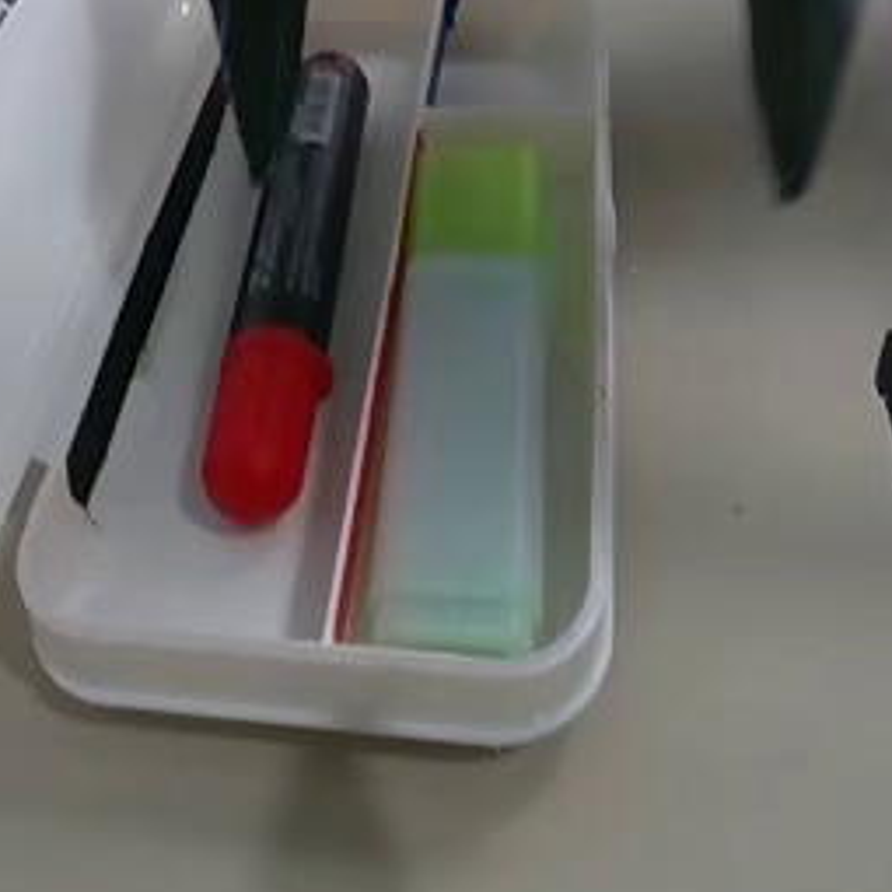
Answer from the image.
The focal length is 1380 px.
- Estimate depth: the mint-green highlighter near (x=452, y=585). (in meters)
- 0.196 m from the camera.
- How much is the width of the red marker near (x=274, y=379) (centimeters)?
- Approximately 1.6 cm.
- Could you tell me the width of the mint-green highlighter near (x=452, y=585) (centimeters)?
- Around 2.4 cm across.
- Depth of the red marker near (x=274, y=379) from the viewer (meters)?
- That's 0.222 m.
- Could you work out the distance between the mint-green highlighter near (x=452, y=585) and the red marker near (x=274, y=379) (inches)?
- About 1.8 in apart.
